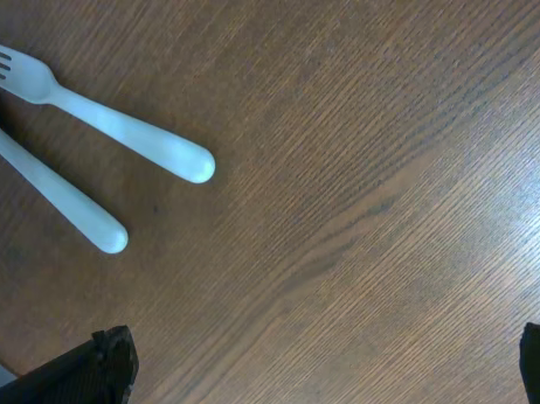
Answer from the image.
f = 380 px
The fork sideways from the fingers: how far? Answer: Left 0.175 meters
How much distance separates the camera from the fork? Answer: Around 0.223 meters
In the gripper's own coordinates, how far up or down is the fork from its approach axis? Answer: Up 0.048 meters
